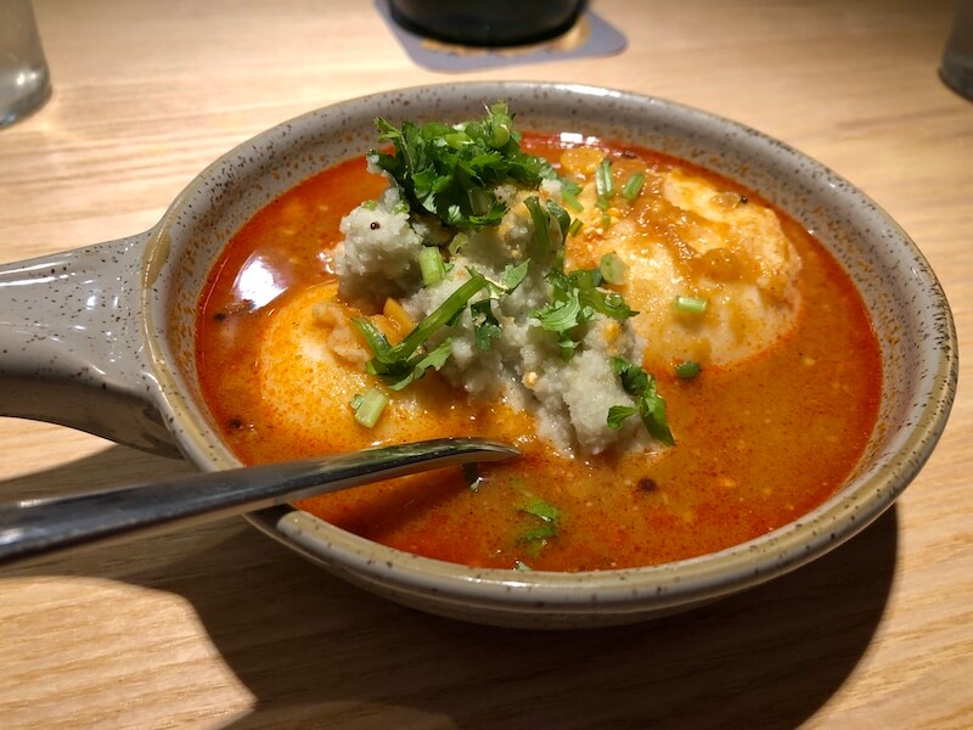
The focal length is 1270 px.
**Question:** Depth-wise, the speckled bowl rim or the green herb garnish at <459, 166>: which comes first?
A: the speckled bowl rim B: the green herb garnish
**Answer:** A: the speckled bowl rim

**Question:** how long the orange curry broth in real life
A: 1.3 in B: 2.7 in C: 11.4 in D: 5.6 in
**Answer:** D: 5.6 in

**Question:** What would the speckled bowl rim measure tip to tip?
A: 53.7 in B: 24.6 in C: 11.3 in D: 5.2 in
**Answer:** D: 5.2 in

